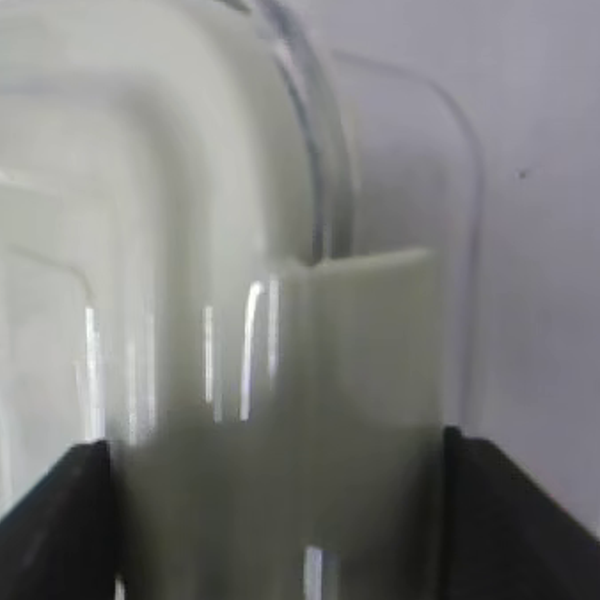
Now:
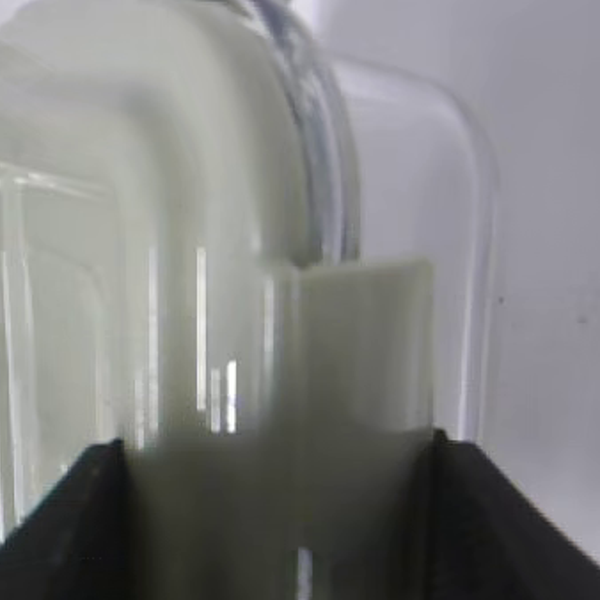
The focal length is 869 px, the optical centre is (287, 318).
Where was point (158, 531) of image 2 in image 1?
moved
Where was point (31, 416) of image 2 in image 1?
moved
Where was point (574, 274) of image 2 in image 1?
[526, 109]
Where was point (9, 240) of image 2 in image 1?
moved
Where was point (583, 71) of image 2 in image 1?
out of view
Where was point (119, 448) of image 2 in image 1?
on the gripper
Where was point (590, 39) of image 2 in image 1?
out of view
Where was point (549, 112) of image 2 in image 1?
out of view
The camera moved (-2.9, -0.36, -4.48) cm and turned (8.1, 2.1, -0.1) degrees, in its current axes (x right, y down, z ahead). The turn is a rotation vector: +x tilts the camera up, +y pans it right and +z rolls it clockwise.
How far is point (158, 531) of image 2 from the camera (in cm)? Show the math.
Same point in image 1: it moved, so can't triangulate
Depth ≈ 10.9 cm
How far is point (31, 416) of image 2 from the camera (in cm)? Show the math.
Same point in image 1: it moved, so can't triangulate
Depth ≈ 14.4 cm
